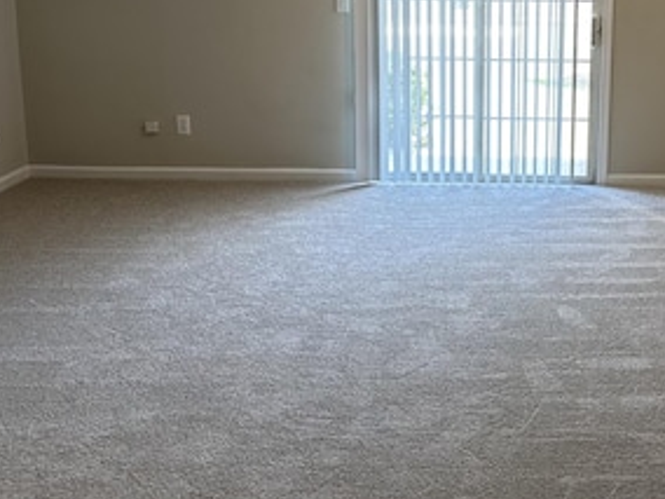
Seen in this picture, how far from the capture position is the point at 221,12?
6001 mm

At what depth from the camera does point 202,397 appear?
3.46m

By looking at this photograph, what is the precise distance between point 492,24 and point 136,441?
11.5ft

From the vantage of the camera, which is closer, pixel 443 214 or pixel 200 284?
pixel 200 284

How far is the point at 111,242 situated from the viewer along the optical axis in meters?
5.18

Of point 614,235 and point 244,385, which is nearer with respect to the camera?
point 244,385

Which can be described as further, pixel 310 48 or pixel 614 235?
pixel 310 48

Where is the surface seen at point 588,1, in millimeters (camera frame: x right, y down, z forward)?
(1502, -1461, 5609)

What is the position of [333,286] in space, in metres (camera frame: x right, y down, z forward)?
(0.01, 0.16, 4.41)

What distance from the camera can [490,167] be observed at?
601 centimetres

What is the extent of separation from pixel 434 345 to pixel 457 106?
8.27ft

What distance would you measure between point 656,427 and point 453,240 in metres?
2.06

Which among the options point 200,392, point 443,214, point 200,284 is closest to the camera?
point 200,392

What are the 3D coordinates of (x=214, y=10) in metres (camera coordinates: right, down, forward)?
(-0.70, -1.43, 6.01)

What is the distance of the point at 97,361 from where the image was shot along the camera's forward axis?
3.80 m

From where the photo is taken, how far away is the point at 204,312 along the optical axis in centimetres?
420

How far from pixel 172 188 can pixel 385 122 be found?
1.35 m

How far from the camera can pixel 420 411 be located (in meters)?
3.26

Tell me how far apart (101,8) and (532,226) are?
9.58ft

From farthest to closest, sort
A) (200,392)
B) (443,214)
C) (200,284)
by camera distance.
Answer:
(443,214) > (200,284) > (200,392)

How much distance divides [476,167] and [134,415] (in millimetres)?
3212

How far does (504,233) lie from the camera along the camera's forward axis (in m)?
5.07

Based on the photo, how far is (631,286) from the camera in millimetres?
4238
